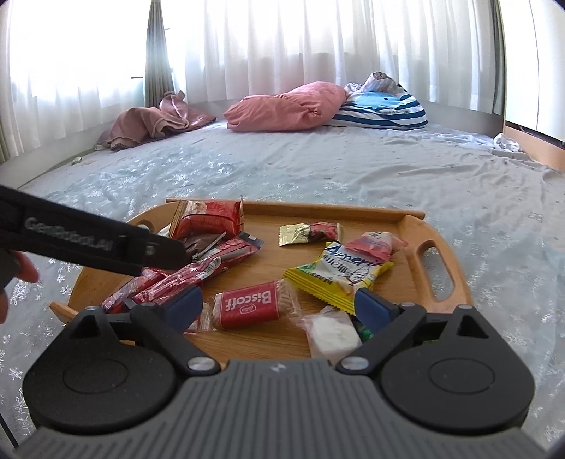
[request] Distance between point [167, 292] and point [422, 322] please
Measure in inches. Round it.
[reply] 8 inches
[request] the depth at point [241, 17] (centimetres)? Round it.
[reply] 128 centimetres
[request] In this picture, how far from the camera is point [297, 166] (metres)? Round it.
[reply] 0.57 metres
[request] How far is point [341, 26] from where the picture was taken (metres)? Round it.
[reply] 1.20 metres
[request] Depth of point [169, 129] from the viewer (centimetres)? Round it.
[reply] 119 centimetres
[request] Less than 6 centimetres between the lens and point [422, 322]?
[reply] nope
